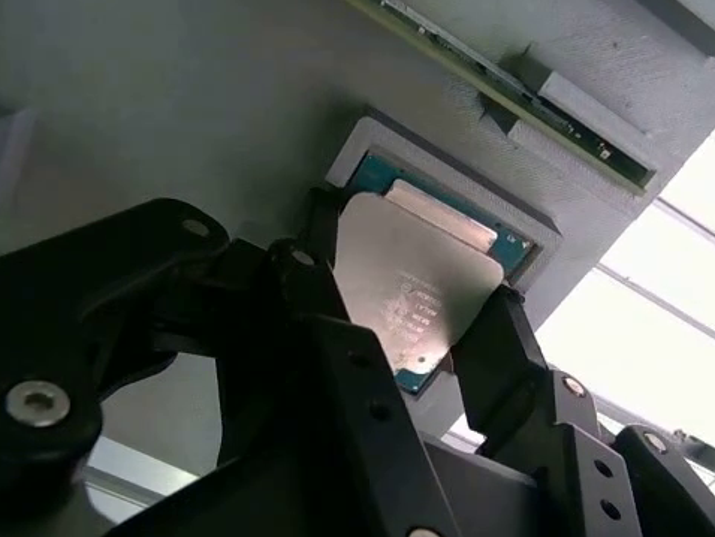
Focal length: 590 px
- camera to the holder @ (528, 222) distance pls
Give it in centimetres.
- 14.4 cm
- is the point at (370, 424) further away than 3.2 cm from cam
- yes
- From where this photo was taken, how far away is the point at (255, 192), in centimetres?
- 15.2 cm
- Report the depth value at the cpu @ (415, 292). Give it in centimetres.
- 14.1 cm
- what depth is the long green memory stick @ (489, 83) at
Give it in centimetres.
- 11.9 cm
